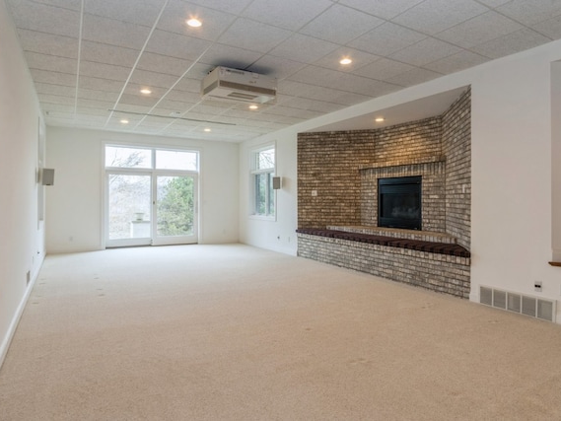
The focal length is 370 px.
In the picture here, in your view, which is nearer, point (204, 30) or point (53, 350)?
point (53, 350)

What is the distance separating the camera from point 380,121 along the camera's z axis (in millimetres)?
6472

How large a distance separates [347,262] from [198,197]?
4.86 metres

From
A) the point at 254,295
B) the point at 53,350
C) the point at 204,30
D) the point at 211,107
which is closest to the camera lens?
the point at 53,350

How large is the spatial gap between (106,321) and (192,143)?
21.5 ft

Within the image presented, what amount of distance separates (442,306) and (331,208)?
362cm

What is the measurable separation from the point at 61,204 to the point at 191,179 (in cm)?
300

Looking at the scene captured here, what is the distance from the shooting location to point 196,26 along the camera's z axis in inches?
130

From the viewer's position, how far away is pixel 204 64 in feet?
13.9

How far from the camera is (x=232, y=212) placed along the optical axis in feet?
32.7

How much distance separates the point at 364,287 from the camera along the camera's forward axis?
16.0ft

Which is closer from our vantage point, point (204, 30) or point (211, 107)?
point (204, 30)

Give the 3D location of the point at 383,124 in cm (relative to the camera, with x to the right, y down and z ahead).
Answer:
(187, -157, 675)

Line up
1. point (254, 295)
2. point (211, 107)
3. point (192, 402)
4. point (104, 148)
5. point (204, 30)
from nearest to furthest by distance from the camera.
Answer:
point (192, 402)
point (204, 30)
point (254, 295)
point (211, 107)
point (104, 148)

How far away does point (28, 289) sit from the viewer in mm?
4260

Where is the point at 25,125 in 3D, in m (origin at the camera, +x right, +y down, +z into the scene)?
(-2.88, -0.96, 4.11)

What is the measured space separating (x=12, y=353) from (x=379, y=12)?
3.92m

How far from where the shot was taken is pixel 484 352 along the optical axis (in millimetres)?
2809

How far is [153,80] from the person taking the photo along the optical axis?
477 centimetres

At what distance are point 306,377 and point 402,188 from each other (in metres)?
4.84

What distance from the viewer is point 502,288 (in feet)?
13.1

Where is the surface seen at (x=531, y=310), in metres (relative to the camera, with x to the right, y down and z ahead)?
(2.52, 1.00, 3.73)

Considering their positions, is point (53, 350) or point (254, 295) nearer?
point (53, 350)
